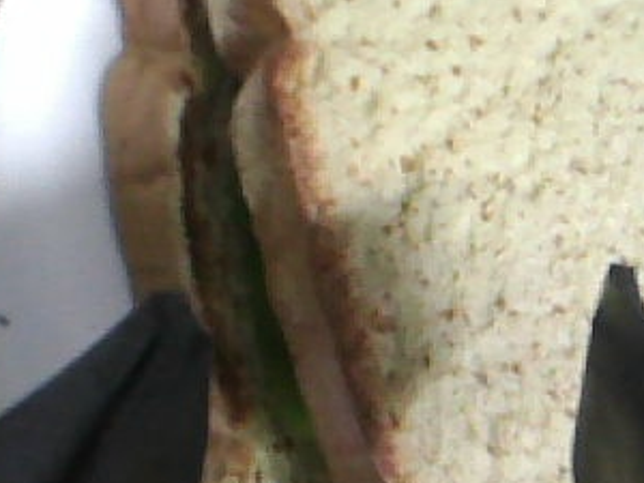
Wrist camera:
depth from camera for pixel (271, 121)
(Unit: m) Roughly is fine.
0.15 m.
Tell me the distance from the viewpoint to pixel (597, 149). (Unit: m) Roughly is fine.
0.17 m.
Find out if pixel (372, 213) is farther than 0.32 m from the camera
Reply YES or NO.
NO.
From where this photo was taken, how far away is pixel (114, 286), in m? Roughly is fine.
0.17 m.
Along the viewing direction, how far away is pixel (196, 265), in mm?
165 mm.
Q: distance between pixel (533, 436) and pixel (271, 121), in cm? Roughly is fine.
6 cm.
